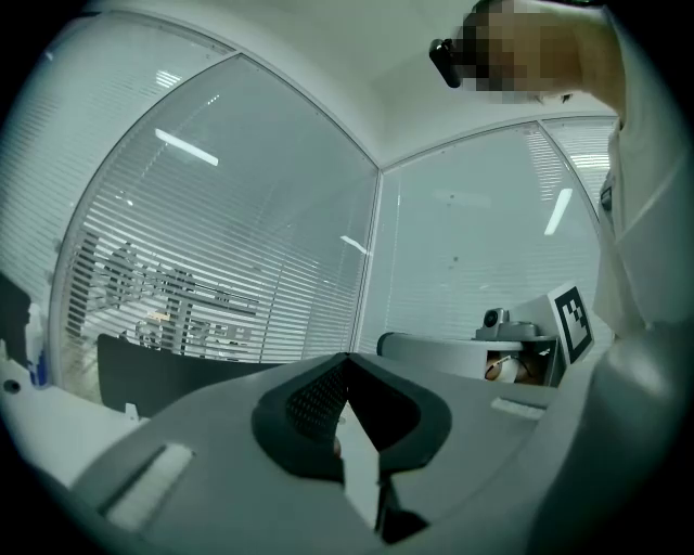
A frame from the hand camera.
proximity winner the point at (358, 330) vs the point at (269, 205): The point at (269, 205).
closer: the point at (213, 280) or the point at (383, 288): The point at (213, 280).
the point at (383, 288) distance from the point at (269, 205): 61 cm.
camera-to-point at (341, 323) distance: 75 cm.
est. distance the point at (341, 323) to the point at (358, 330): 10 cm.
